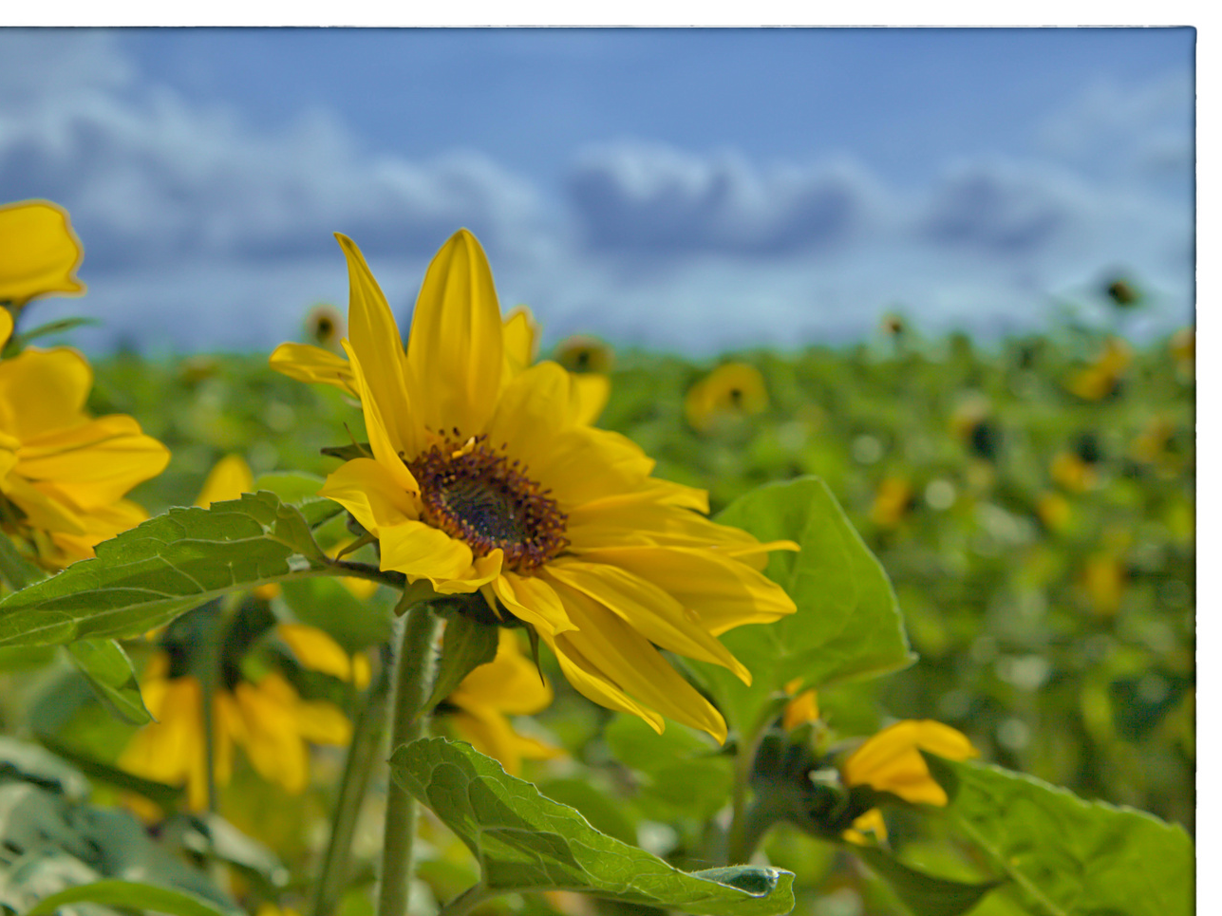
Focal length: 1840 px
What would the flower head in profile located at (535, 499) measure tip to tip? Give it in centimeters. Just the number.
15
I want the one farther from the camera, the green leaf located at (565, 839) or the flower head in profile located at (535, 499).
flower head in profile
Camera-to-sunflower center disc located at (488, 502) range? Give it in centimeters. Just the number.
44
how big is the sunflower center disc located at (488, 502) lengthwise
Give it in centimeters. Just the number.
4
